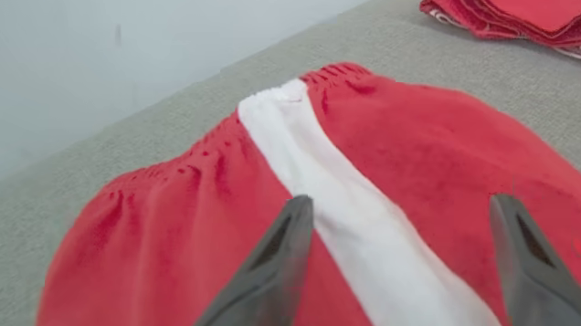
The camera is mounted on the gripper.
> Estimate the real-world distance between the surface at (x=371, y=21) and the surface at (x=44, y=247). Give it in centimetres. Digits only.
31.8
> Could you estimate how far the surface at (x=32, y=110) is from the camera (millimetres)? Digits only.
442
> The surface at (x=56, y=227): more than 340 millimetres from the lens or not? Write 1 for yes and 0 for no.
0
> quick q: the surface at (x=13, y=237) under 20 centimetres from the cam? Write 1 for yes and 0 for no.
0
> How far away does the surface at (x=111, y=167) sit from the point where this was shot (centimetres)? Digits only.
29.6
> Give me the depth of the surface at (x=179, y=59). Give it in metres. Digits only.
0.497
